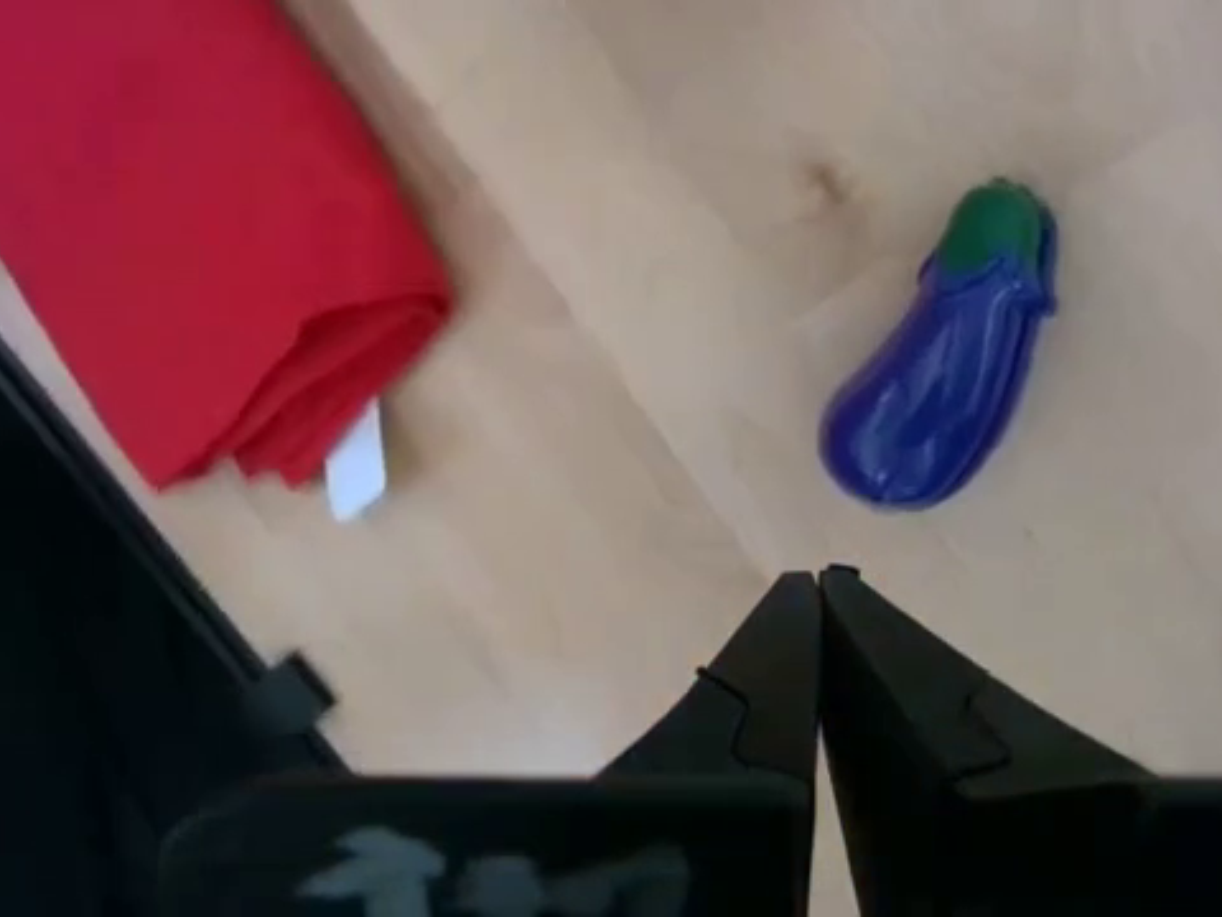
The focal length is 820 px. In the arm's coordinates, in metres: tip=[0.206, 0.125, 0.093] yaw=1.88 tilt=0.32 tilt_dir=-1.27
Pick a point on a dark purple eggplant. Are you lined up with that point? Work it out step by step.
Dark purple eggplant: pixel (945, 383)
Spot straight below the gripper: (886, 438)
Gap right in the picture ~ 0.010 m
Gap up in the picture ~ 0.012 m
Picture right, in the arm's axes = (cos(yaw), sin(yaw)) = (cos(1.88), sin(1.88)) = (-0.304, 0.953)
Picture up, in the arm's axes = (-sin(yaw), cos(yaw)) = (-0.953, -0.304)
Move = gap right * picture right + gap up * picture up = 0.010 * (-0.304, 0.953) + 0.012 * (-0.953, -0.304) = (-0.014, 0.006) m
Goal = tip + move = (0.206, 0.125) + (-0.014, 0.006) = (0.192, 0.131) m
Length of the move = sqrt((-0.014)**2 + 0.006**2) = 0.015 m
Lined up (within 0.02 m)? 0.015 < 0.02, so yes
